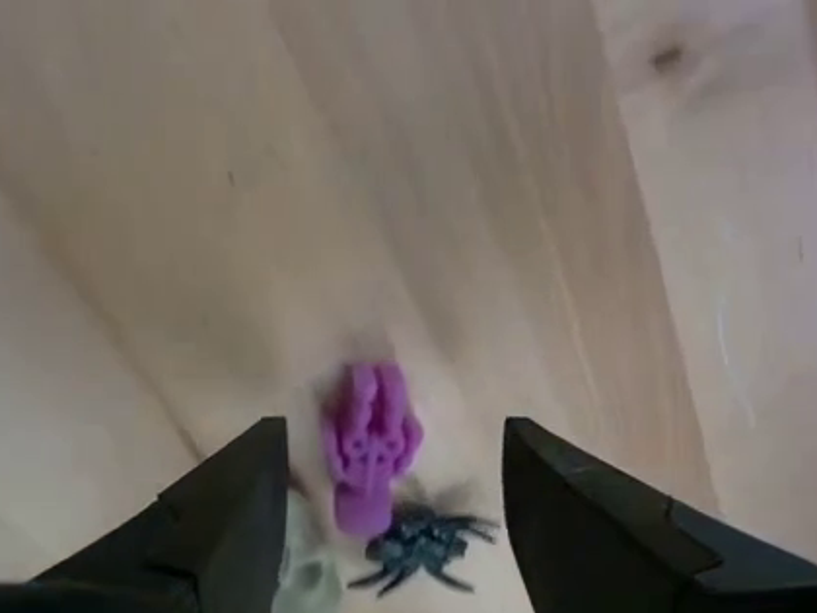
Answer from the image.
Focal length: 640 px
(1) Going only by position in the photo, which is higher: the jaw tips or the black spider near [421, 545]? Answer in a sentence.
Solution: The jaw tips are higher in the photo.
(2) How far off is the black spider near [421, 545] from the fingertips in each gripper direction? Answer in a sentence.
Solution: Using the gripper's own axes, the move from the fingertips to the black spider near [421, 545] is 5mm to the right, 32mm down and 17mm forward.
